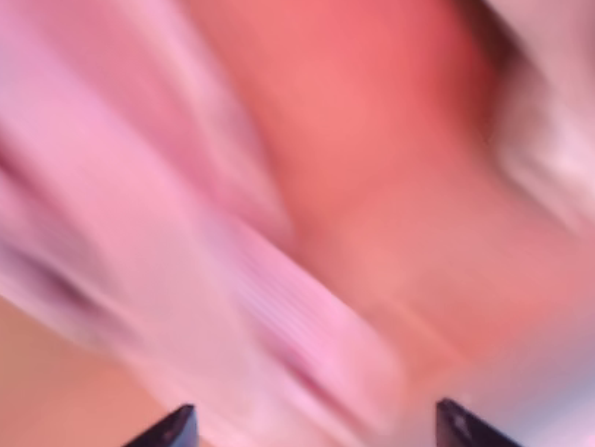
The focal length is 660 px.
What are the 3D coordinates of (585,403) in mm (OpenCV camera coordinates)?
(130, 81, 295)

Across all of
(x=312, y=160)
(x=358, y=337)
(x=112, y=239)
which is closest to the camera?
(x=112, y=239)

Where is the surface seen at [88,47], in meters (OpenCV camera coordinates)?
(-0.062, -0.052, 0.203)

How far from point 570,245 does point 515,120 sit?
0.09 meters

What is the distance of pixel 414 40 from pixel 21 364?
182 mm

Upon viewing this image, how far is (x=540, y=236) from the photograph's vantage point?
277 mm

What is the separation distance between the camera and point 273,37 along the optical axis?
22.4 cm

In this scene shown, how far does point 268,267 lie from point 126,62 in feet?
0.27

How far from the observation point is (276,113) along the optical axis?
233mm

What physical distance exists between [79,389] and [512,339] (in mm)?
184

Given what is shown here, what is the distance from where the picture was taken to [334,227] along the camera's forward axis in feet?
0.83

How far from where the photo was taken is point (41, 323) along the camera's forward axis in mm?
236

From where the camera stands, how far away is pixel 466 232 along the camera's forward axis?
26.8 cm

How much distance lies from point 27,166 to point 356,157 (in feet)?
0.37

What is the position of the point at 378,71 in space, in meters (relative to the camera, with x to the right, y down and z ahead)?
(0.028, -0.053, 0.237)

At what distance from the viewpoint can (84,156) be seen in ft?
0.69

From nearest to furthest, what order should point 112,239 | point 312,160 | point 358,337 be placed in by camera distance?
point 112,239 < point 312,160 < point 358,337

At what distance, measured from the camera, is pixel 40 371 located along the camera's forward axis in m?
0.24

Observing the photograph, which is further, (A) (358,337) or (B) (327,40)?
(A) (358,337)

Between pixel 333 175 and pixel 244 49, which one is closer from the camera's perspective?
pixel 244 49

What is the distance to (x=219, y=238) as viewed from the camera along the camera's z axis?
0.23m

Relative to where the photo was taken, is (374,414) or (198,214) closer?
(198,214)

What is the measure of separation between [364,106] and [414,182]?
0.120 feet
